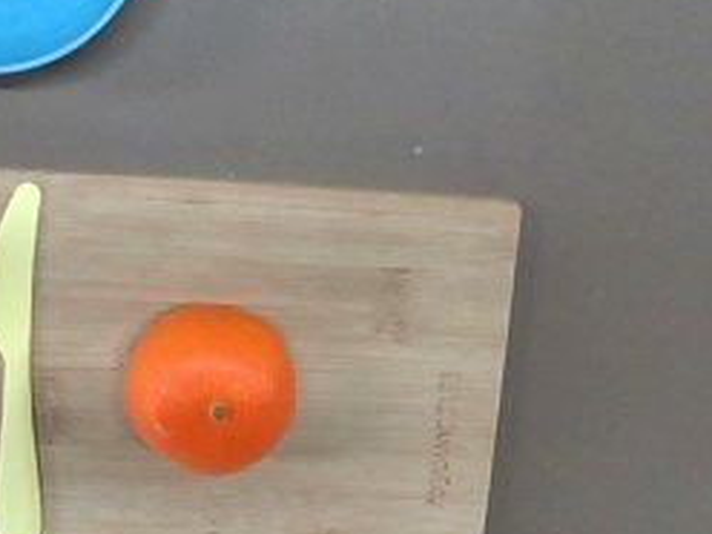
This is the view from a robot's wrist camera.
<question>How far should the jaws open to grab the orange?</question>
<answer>Approx. 0.075 m</answer>
